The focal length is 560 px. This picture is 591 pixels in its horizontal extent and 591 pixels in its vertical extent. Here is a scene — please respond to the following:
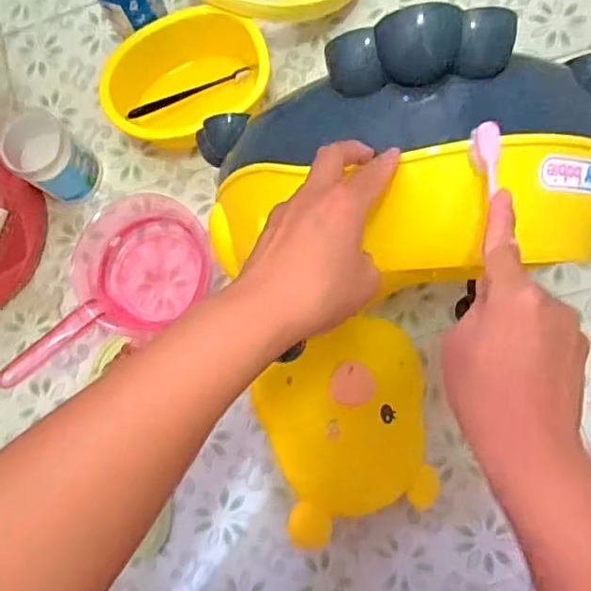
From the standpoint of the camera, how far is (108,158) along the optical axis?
0.767 metres

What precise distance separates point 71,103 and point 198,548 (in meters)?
0.633

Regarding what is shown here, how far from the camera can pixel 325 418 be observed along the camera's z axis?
1.942ft

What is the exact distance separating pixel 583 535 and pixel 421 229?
221 millimetres

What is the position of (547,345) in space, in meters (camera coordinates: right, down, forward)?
(0.123, 0.025, 0.280)

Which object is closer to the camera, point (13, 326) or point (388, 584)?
point (388, 584)

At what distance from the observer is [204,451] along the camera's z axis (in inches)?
27.80

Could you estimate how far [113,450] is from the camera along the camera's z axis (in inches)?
8.73

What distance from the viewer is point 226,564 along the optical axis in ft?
2.257

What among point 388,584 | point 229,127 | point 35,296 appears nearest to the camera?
point 229,127

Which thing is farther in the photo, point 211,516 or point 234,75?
point 234,75

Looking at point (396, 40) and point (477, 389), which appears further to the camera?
point (396, 40)

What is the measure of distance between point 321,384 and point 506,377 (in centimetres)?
33.8

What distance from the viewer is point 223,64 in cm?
77.4

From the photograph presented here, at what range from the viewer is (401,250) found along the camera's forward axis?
0.397m

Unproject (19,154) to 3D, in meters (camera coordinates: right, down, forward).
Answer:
(-0.358, -0.183, 0.708)

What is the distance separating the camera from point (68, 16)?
0.816m

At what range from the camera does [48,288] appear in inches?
29.87

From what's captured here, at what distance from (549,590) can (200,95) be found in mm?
710

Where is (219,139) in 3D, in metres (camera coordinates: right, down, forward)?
(-0.076, -0.154, 0.549)

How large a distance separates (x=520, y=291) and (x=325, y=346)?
12.88 inches

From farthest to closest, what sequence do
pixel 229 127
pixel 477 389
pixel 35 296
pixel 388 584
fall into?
pixel 35 296, pixel 388 584, pixel 229 127, pixel 477 389

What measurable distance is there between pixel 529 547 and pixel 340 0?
0.742m
